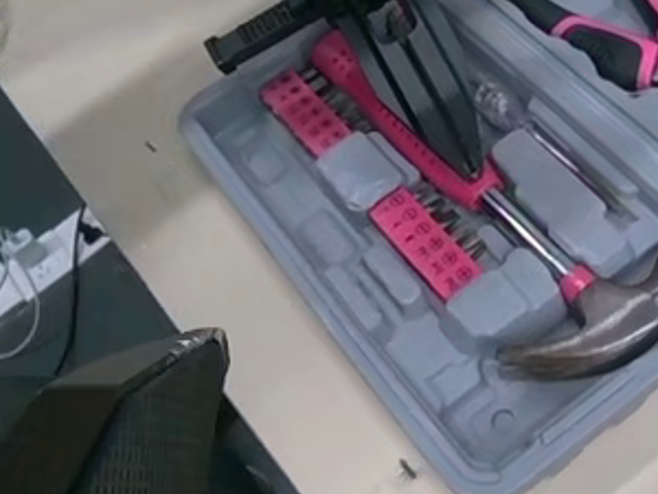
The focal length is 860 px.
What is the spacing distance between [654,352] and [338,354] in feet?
0.36

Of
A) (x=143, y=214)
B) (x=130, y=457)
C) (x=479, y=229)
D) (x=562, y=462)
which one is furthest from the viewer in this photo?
(x=143, y=214)

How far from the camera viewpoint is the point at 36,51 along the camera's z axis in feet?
1.39

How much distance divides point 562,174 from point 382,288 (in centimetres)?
7.5

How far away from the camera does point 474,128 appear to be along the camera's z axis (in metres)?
0.30

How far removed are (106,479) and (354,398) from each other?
0.746 feet

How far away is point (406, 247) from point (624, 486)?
0.11 metres

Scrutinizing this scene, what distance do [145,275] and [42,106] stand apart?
0.11 meters

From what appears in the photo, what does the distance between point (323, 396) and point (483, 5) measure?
0.17m

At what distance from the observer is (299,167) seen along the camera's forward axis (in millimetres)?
338

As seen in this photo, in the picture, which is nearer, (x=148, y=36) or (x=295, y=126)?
(x=295, y=126)

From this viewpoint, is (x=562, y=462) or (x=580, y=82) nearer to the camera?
(x=562, y=462)

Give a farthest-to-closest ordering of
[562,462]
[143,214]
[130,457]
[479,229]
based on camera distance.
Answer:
[143,214] → [479,229] → [562,462] → [130,457]

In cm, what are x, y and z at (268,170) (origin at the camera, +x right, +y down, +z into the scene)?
(-2.3, -3.0, 34.2)

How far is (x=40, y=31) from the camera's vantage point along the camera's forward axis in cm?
43.0

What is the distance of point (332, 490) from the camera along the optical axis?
0.28 m

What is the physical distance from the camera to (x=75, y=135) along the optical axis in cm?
38.8

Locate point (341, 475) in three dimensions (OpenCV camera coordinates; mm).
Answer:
(4, 75, 282)

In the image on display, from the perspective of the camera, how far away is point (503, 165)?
306 millimetres

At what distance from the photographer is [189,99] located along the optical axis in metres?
0.38

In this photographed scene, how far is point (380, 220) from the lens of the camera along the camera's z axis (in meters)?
0.31

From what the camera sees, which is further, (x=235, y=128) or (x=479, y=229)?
(x=235, y=128)

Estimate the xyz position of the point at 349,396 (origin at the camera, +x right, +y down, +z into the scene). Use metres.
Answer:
(0.008, 0.051, 0.295)
